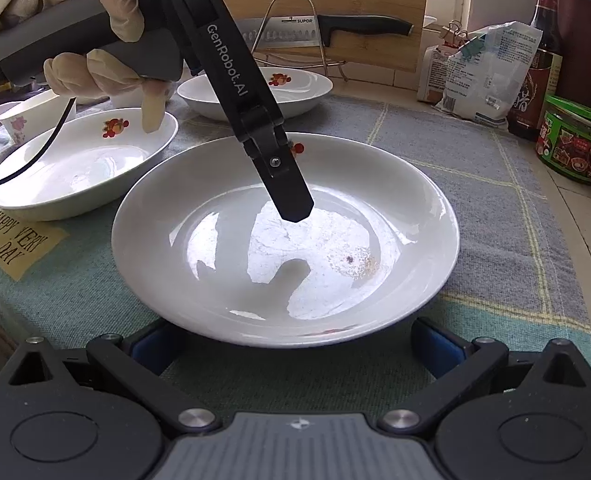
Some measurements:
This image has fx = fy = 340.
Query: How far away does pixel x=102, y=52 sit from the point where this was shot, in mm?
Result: 140 mm
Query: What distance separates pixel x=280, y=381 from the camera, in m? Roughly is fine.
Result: 0.13 m
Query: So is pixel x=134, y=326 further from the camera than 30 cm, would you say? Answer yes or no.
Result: no
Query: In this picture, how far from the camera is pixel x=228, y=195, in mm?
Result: 226 mm
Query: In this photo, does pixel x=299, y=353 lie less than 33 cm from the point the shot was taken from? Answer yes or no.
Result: yes
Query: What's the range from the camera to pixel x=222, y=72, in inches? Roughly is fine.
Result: 5 in
